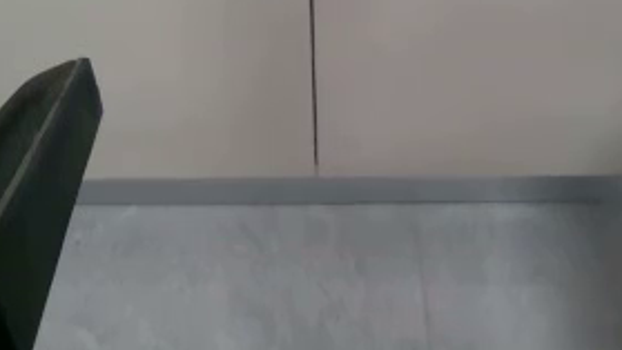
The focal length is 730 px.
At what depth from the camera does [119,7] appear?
671 millimetres

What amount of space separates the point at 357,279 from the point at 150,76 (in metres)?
0.367

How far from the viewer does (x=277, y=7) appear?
674 millimetres

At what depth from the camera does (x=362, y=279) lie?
0.920 metres

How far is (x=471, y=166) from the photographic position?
854 millimetres

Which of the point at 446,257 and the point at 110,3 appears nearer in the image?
the point at 110,3

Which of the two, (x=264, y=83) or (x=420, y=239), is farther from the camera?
(x=420, y=239)

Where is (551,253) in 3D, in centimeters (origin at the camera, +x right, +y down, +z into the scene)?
(30.9, 9.9, 93.9)

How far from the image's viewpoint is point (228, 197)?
0.988m

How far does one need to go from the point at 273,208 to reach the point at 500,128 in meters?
0.329

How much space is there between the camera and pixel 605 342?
2.838 feet

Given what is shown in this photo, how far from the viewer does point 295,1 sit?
0.667 m

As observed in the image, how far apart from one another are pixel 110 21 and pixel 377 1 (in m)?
0.254

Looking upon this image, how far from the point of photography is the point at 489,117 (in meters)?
0.790

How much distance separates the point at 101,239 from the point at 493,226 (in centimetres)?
51.5

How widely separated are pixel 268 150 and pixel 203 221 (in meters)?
0.193

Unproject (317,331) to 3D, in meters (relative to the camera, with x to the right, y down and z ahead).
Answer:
(0.008, 0.183, 0.881)

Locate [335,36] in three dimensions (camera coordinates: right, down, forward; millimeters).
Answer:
(24, -136, 702)

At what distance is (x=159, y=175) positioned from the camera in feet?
2.822

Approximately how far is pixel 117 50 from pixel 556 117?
18.54 inches
